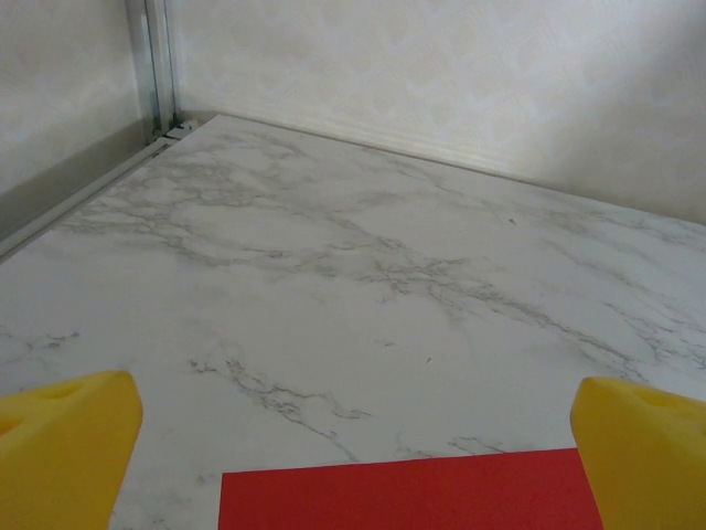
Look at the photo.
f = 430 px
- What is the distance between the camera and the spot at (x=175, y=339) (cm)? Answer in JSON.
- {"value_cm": 23.8}
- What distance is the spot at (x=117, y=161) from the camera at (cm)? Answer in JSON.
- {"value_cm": 43.5}
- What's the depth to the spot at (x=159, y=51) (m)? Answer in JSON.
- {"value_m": 0.455}
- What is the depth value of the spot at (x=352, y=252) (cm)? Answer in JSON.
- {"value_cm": 32.5}
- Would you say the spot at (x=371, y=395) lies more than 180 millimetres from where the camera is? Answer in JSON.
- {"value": true}
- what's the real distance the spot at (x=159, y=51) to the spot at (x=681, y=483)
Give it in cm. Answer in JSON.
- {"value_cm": 53.2}
